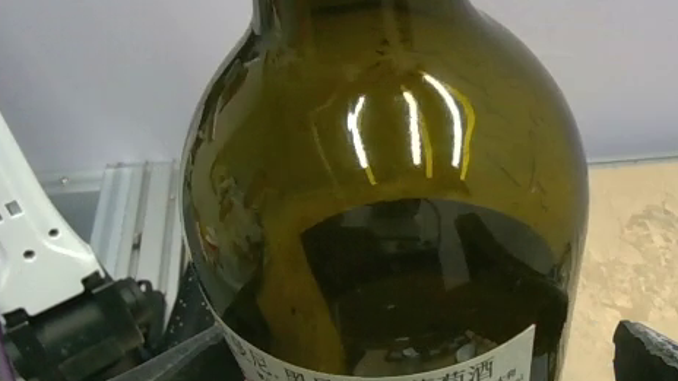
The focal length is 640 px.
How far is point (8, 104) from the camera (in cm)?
62.8
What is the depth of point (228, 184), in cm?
9.4
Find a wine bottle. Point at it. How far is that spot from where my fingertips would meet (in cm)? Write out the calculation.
Where the fingertips would meet: pixel (425, 372), depth ≈ 14.8 cm
Wine bottle: pixel (385, 184), depth ≈ 8.6 cm
Forward = object depth - fingertip depth = 8.6 - 14.8 = -6.2 cm
Right of the fingertips ≈ -0.5 cm
Down from the fingertips ≈ -3.6 cm
Distance = sqrt(forward^2 + right^2 + down^2) = sqrt((-6.2)^2 + (-0.5)^2 + (-3.6)^2) = 7.2 cm
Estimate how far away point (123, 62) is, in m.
0.617
